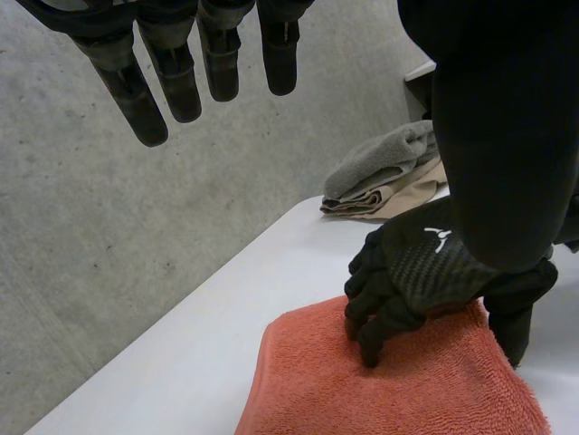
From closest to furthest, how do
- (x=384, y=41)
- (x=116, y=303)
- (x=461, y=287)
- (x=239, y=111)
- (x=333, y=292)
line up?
(x=461, y=287) < (x=333, y=292) < (x=116, y=303) < (x=239, y=111) < (x=384, y=41)

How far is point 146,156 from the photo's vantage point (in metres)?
0.706

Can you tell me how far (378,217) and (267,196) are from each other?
15.19 inches

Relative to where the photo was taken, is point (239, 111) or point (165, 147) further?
point (239, 111)

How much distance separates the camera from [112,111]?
2.190 ft

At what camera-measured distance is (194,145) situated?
0.791 m

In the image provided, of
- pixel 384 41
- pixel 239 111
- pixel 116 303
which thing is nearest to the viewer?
pixel 116 303

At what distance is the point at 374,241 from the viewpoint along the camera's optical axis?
0.279m

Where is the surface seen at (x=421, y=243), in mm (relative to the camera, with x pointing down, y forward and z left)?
(16, 246, -90)

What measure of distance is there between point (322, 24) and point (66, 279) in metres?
1.098

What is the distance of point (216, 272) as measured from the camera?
0.785 metres

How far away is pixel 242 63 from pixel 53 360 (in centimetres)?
77.1

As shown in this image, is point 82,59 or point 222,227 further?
point 222,227

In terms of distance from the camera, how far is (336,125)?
1.198 meters

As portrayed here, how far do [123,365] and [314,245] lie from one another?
379 mm

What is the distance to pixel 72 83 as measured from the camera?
24.51 inches

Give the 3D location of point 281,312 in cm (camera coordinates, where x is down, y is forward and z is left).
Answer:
(12.8, 49.5, 1.2)

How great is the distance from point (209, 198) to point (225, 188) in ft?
0.174

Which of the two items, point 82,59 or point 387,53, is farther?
point 387,53

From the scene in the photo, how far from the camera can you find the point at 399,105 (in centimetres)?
157.8

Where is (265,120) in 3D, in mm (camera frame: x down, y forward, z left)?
(-272, 961, 67)

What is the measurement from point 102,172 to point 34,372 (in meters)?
0.339

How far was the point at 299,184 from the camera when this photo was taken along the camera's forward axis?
103.4cm
